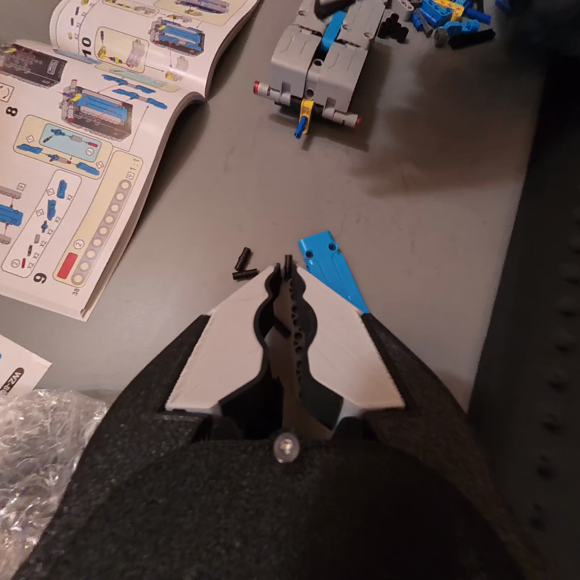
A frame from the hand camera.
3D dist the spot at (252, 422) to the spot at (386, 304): 10.7cm.
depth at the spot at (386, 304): 15.8cm.
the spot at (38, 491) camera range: 9.1cm.
